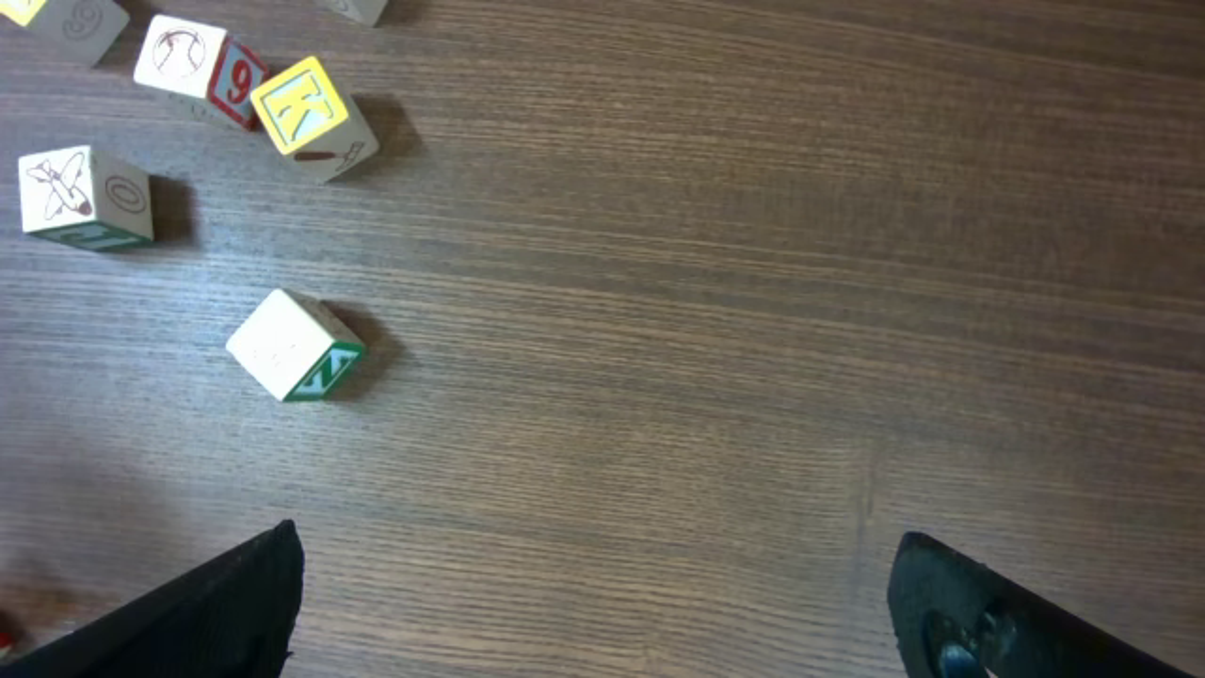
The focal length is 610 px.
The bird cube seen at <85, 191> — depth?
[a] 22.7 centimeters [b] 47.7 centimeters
a

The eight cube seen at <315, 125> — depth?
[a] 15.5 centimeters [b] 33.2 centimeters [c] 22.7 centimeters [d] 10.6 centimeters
c

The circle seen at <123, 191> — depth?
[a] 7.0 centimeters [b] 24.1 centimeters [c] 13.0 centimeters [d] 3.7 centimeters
b

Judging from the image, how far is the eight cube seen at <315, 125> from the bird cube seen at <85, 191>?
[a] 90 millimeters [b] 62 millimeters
a

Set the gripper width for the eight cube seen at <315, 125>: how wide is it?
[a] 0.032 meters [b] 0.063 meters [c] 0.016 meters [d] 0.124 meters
a

